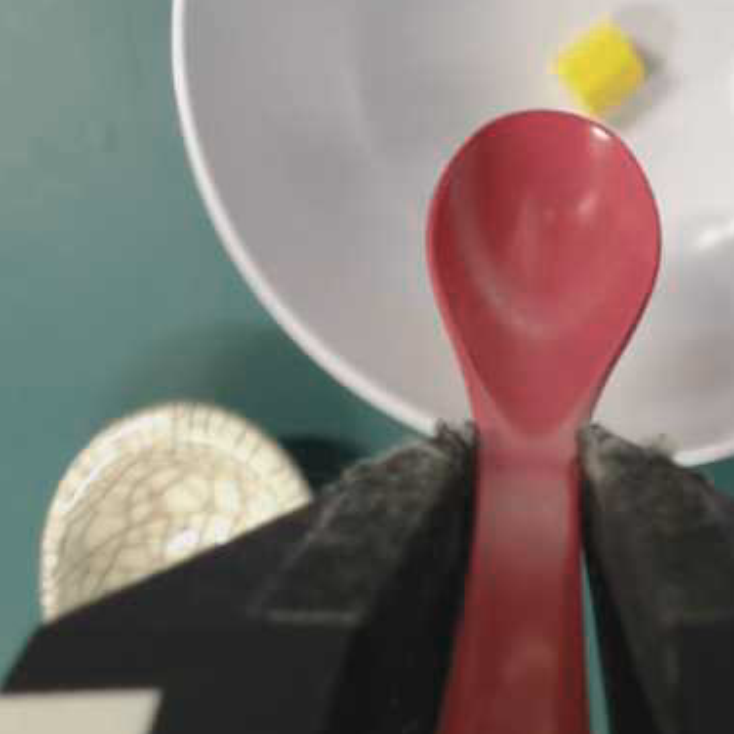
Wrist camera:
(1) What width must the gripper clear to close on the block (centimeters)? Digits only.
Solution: 1.6
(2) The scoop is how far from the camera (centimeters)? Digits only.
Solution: 18.4
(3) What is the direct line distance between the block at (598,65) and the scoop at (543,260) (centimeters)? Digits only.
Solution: 8.4
